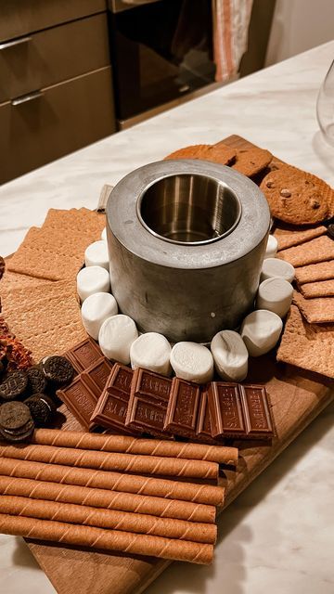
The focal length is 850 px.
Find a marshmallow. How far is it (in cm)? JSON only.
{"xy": [229, 355], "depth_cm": 56.5}
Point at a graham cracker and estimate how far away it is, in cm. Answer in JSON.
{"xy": [57, 244], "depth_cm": 66.3}
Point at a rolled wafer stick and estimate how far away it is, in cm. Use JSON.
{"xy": [136, 445], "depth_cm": 53.4}
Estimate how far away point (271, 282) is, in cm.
60.2
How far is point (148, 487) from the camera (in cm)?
51.8
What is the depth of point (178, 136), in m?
0.819
